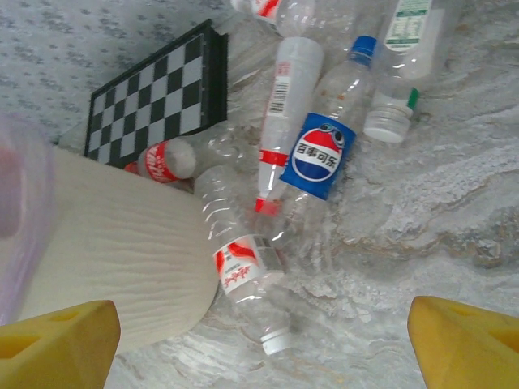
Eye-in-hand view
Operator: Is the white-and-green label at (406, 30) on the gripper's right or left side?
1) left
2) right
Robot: 2) right
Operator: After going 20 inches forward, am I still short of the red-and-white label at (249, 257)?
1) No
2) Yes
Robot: 1) No
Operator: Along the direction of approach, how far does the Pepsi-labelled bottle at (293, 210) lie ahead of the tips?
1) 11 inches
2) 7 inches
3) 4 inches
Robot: 1) 11 inches
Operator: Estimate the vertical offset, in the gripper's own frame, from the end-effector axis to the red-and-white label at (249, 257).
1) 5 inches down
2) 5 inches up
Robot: 1) 5 inches down
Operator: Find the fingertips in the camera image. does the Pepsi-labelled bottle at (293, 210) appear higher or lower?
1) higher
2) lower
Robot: 1) higher
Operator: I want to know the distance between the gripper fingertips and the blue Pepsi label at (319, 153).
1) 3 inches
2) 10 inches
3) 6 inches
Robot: 2) 10 inches
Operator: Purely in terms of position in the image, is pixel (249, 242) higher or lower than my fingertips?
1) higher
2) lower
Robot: 1) higher
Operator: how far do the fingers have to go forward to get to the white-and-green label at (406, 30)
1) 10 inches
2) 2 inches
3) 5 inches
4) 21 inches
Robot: 1) 10 inches
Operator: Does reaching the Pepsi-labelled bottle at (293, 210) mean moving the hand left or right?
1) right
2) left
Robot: 1) right
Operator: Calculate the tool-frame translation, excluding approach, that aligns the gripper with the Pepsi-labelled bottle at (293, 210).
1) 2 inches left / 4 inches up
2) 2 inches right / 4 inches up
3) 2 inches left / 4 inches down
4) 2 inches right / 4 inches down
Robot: 4) 2 inches right / 4 inches down
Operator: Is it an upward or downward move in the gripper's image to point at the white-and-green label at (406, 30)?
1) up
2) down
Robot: 1) up
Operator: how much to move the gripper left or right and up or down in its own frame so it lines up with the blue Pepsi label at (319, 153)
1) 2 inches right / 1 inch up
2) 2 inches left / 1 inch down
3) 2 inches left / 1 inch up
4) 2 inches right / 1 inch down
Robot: 4) 2 inches right / 1 inch down
